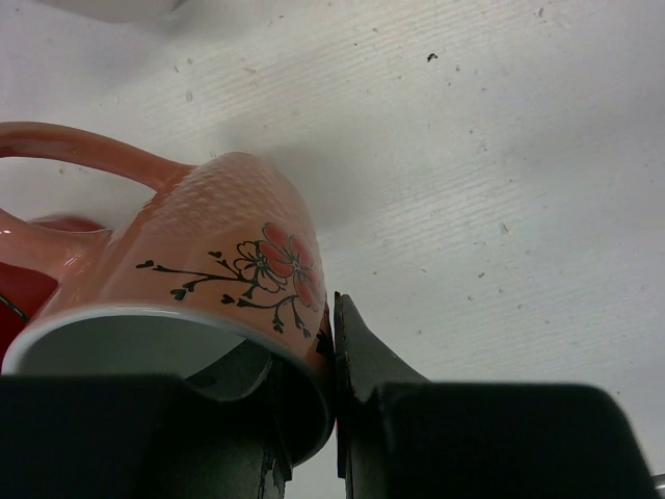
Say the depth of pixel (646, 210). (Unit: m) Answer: Somewhere near 0.217 meters.
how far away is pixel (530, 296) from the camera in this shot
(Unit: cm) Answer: Estimated at 23.6 centimeters.
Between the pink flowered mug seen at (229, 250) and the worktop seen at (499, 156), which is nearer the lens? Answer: The nearer one is the pink flowered mug.
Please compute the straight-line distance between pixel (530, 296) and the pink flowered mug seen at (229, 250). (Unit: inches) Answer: Roughly 7.8 inches.
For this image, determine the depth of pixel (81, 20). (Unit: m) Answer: It's 0.196 meters away.
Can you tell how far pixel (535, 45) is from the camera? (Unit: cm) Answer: Approximately 19.2 centimeters.
